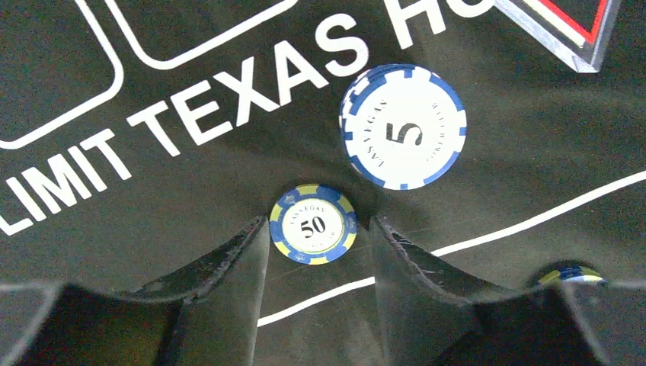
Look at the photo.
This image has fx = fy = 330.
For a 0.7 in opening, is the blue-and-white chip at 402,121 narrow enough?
no

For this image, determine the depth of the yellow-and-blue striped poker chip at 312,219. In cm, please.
approx. 14.9 cm

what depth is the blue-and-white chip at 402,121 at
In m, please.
approx. 0.107 m

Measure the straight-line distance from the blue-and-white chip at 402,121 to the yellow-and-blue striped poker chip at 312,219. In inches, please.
approx. 2.5 in

